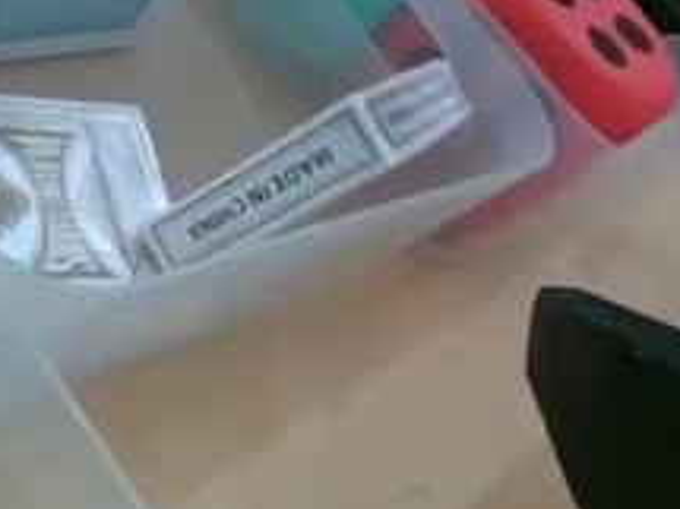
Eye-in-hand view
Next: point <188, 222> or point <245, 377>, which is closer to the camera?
point <188, 222>
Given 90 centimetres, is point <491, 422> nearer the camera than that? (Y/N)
Y
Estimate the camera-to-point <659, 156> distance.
approx. 54.1 centimetres
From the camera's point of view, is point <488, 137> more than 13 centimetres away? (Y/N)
Y
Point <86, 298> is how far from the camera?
approx. 17.0 centimetres
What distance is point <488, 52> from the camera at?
approx. 31.3 centimetres
